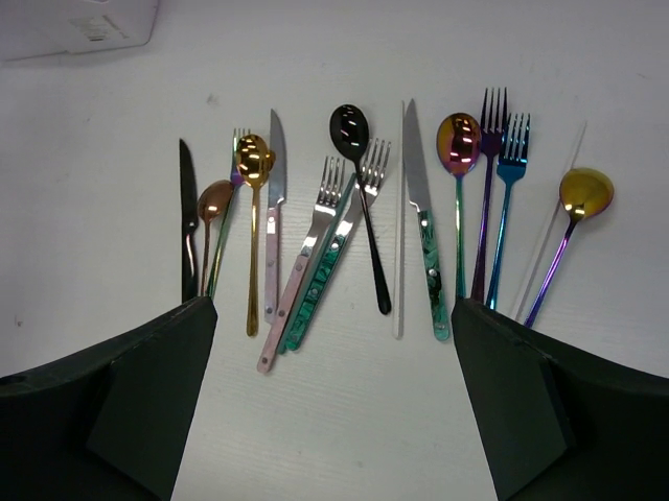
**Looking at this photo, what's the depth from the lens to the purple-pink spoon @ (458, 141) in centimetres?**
35.9

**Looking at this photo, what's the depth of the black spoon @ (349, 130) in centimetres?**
39.9

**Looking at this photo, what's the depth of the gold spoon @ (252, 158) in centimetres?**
42.4

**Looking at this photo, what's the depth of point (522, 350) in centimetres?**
9.1

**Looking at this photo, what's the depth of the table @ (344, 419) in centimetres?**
35.2

